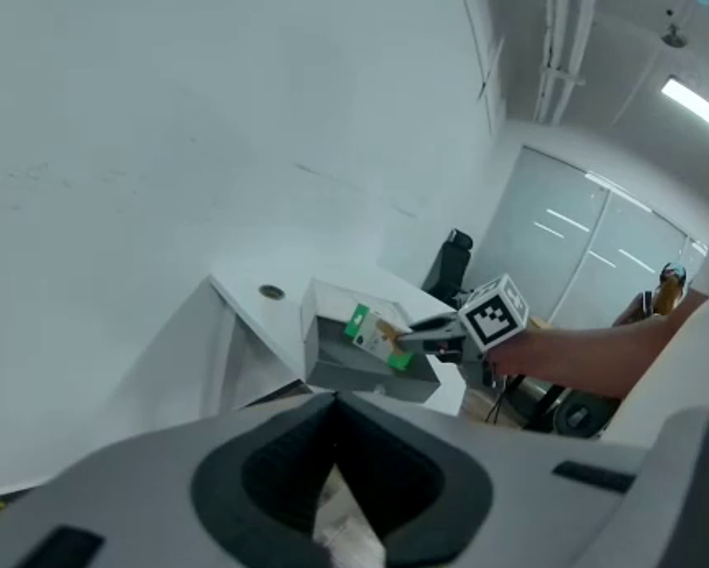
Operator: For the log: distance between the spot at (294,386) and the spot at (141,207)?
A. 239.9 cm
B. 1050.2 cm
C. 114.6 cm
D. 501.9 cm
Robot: C
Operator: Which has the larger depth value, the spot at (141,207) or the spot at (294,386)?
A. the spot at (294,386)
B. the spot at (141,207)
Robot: A
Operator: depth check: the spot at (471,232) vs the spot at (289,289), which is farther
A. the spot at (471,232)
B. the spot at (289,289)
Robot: A
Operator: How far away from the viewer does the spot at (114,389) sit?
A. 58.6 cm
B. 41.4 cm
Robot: B
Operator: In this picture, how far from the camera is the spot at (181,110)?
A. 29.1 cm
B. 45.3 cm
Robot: A
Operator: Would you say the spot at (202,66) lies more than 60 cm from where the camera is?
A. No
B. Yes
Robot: A
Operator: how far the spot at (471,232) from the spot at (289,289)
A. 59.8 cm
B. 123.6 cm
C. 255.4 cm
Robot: C
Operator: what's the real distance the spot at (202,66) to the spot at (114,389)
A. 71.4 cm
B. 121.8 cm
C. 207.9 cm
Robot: A
